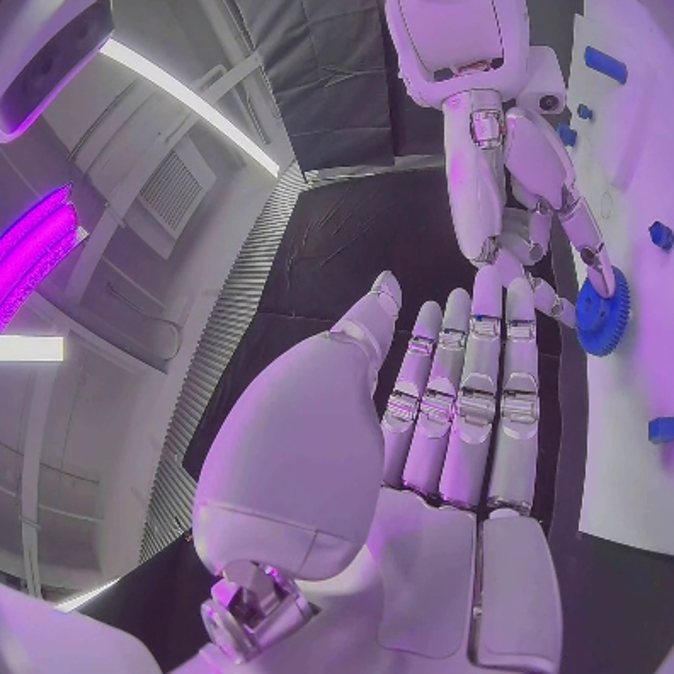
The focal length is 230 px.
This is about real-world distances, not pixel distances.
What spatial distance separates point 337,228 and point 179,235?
166.9 cm

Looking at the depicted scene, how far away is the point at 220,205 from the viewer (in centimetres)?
204.9

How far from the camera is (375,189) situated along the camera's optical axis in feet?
3.79

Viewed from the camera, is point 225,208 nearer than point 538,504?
No

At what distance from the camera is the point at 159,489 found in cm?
108.1

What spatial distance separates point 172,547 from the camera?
59.9 cm

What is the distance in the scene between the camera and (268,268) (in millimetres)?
1327

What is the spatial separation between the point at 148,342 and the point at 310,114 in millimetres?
1788

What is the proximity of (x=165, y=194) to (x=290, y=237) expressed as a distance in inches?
55.99

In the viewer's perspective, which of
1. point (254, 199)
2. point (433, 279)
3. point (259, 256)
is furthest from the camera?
point (254, 199)

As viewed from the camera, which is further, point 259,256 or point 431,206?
point 259,256

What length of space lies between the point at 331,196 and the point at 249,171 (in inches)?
58.70

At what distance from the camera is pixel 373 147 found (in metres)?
1.13

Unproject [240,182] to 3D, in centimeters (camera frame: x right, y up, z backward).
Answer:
(-102.5, 130.3, -214.0)

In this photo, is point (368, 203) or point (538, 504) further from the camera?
point (368, 203)

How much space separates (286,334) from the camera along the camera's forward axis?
1043 mm

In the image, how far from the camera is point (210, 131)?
1.84m

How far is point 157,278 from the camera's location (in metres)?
1.69

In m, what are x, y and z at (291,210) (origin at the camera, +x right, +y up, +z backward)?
(-0.305, 0.678, -1.446)

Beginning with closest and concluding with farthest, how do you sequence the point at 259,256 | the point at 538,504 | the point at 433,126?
1. the point at 538,504
2. the point at 433,126
3. the point at 259,256

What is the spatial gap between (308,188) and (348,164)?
33.4 centimetres

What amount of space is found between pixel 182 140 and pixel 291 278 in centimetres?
180.1

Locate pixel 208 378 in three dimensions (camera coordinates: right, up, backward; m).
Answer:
(-0.765, -0.188, -1.244)
